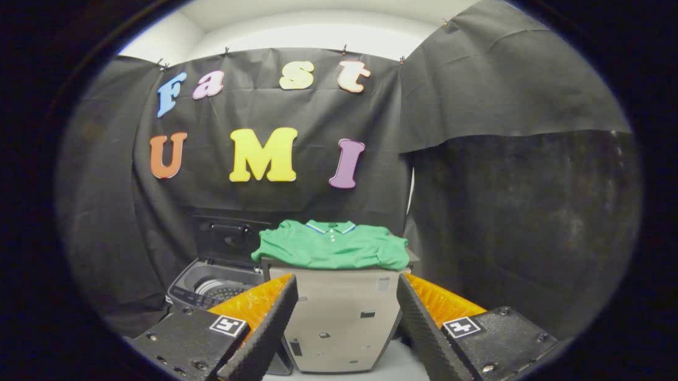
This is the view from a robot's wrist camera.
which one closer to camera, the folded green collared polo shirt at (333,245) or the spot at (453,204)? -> The folded green collared polo shirt at (333,245) is the nearer one.
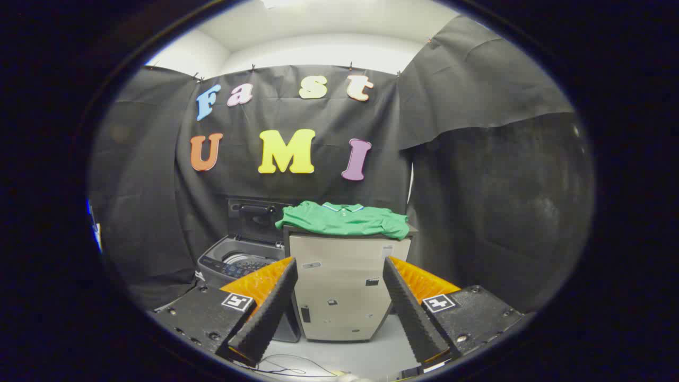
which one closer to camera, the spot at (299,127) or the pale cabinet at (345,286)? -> The pale cabinet at (345,286) is the nearer one.
